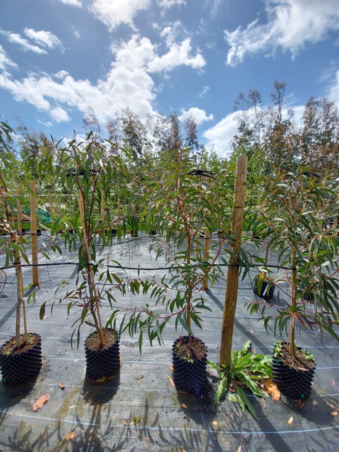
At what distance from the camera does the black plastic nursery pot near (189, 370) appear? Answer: around 1.58 meters
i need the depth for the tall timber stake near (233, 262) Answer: around 1.51 meters
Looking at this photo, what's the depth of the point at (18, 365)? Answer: around 1.64 meters
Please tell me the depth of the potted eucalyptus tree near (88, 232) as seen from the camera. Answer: around 1.57 meters
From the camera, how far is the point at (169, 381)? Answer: around 1.70 meters
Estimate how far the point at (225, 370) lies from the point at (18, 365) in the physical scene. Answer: around 1.45 meters
